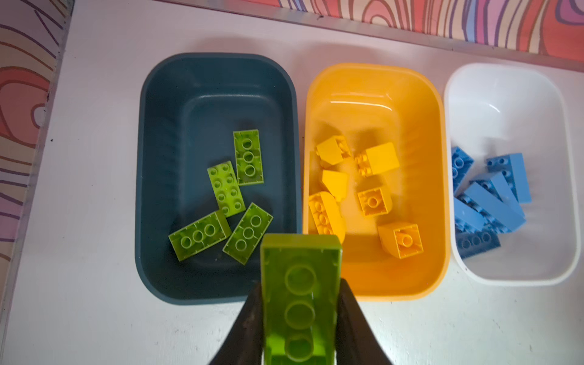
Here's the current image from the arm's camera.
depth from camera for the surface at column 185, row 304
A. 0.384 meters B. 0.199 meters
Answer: B
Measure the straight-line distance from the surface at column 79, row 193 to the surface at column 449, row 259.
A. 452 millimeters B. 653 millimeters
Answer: A
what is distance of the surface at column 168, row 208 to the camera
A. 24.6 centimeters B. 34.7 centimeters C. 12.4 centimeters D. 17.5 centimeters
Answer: A
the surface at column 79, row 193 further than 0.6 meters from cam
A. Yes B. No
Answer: B
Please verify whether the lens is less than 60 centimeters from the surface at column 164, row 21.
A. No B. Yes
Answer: B
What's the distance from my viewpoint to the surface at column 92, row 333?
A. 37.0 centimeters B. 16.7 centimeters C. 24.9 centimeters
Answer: C
